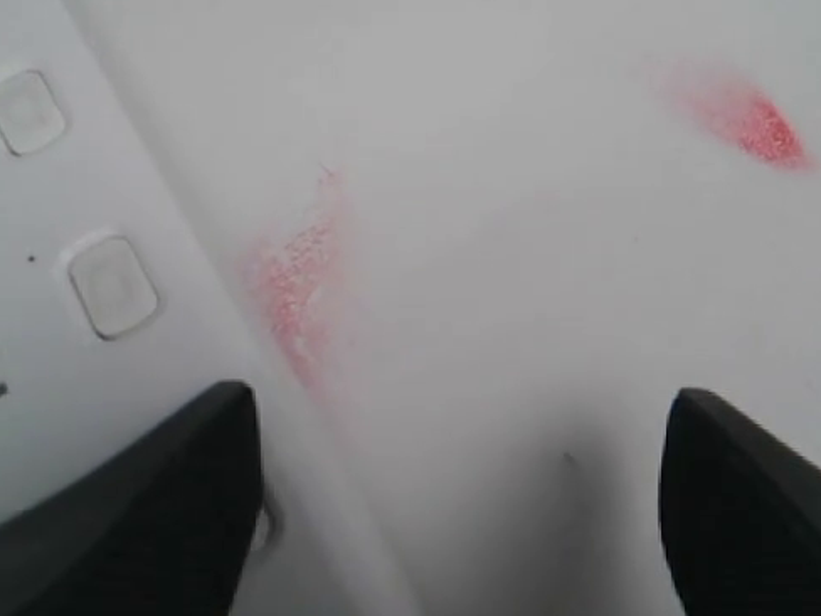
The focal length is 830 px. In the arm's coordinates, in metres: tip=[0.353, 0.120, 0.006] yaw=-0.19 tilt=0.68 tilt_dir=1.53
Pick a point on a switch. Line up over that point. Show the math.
Switch: pixel (118, 295)
Where the gripper would land: (474, 501)
Gap right in the picture ≈ -0.056 m
Gap up in the picture ≈ 0.030 m
Picture right, in the arm's axes = (cos(yaw), sin(yaw)) = (cos(-0.19), sin(-0.19)) = (0.982, -0.189)
Picture up, in the arm's axes = (-sin(yaw), cos(yaw)) = (0.189, 0.982)
Move = gap right × picture right + gap up × picture up = -0.056 × (0.982, -0.189) + 0.030 × (0.189, 0.982) = (-0.049, 0.040) m
Target = tip + move = (0.353, 0.120) + (-0.049, 0.040) = (0.304, 0.160) m
Distance to move = √((-0.049)² + 0.040²) = 0.063 m
Lined up to begin with (within 0.02 m)? 0.063 ≥ 0.02, so no
